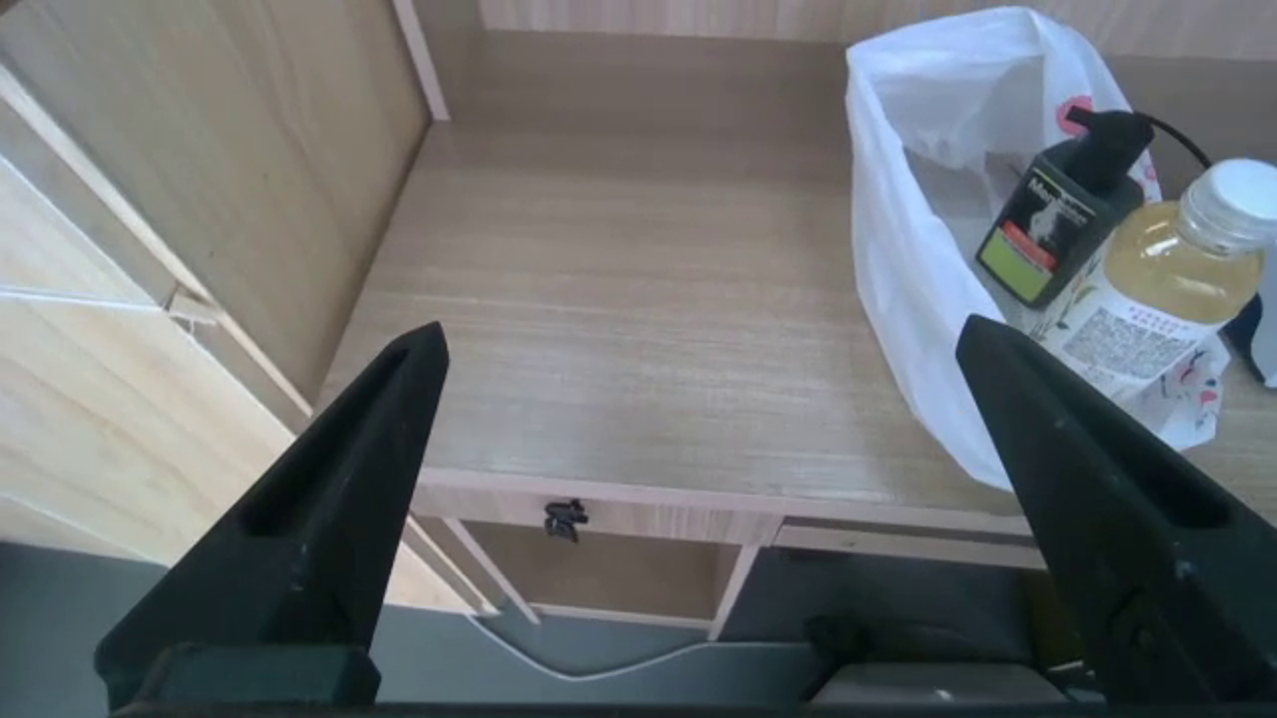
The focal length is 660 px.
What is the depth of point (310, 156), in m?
0.410
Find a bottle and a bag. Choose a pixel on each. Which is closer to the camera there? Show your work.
Bottle: at (1164, 286), depth ≈ 30.1 cm
Bag: at (968, 82), depth ≈ 45.7 cm
Depths: 30.1 < 45.7
Closer: bottle
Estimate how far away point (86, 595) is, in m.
1.089
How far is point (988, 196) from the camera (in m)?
0.506
